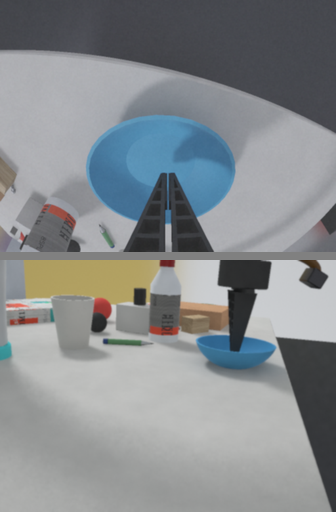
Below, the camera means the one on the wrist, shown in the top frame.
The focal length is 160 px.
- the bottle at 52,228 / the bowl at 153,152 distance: 18.3 cm
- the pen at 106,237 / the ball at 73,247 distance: 11.4 cm
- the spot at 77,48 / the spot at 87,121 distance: 94.5 cm
